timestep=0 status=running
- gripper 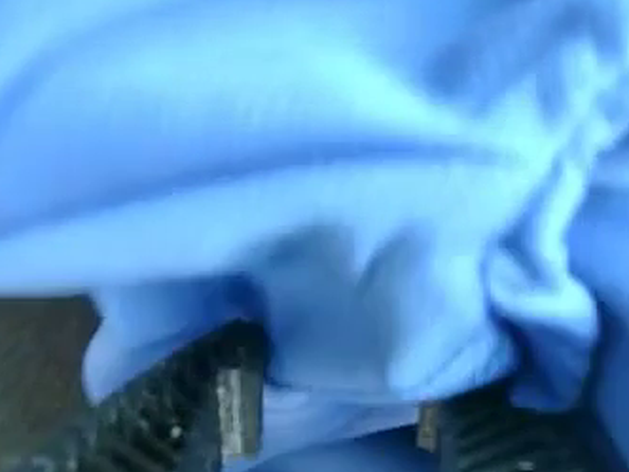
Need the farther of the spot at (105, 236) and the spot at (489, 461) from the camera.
spot at (105, 236)

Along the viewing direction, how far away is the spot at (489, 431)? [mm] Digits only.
104

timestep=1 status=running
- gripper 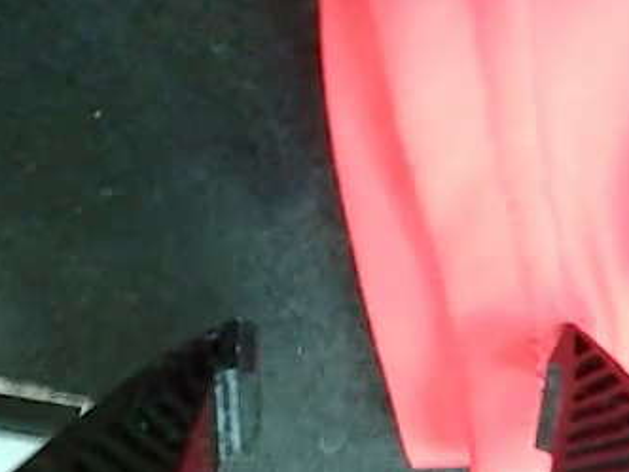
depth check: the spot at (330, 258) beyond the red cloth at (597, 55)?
yes

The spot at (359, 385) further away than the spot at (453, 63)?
yes

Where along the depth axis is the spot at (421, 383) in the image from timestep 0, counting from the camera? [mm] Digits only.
108

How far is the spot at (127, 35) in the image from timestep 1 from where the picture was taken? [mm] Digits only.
116

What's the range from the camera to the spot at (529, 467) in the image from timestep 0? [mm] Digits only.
98

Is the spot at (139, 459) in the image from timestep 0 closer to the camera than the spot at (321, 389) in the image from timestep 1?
yes

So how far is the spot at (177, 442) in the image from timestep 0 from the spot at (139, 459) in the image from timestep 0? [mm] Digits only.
7

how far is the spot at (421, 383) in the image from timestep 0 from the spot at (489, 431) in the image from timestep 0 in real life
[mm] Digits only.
10

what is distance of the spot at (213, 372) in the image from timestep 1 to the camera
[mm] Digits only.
121

